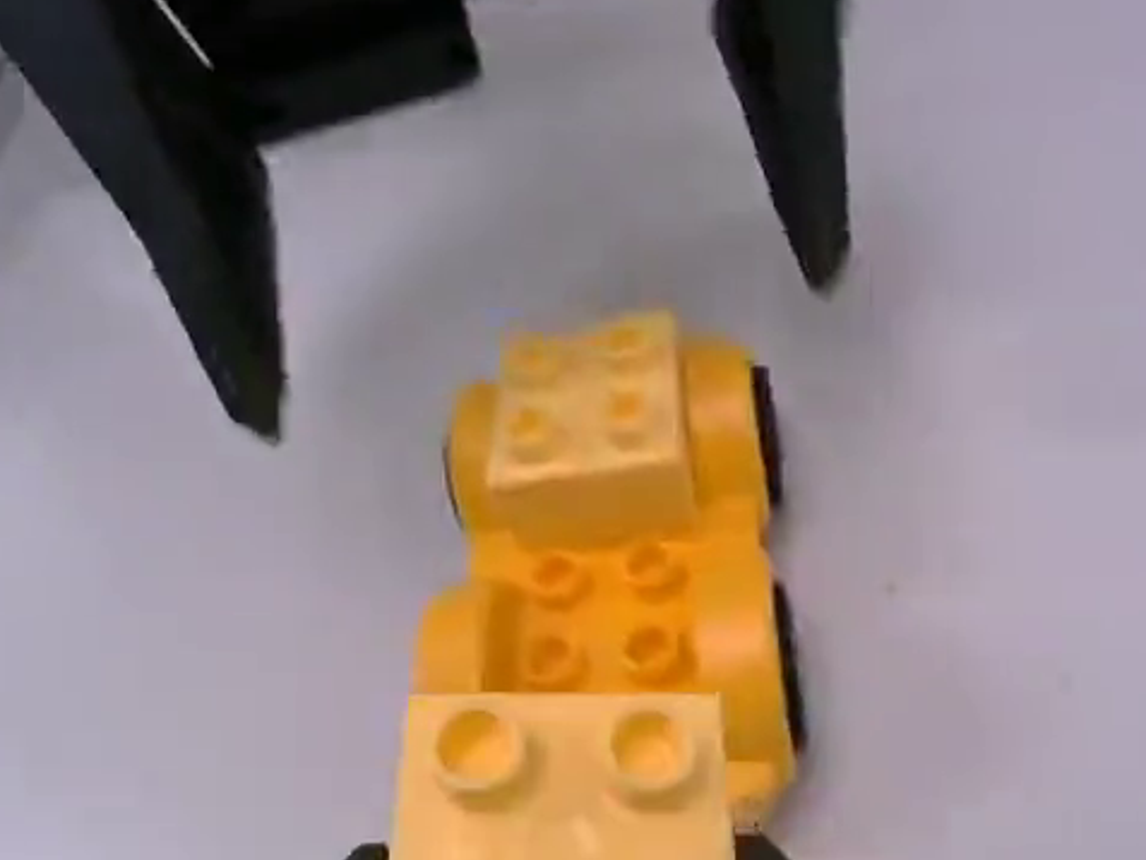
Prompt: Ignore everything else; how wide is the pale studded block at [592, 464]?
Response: 33 mm.

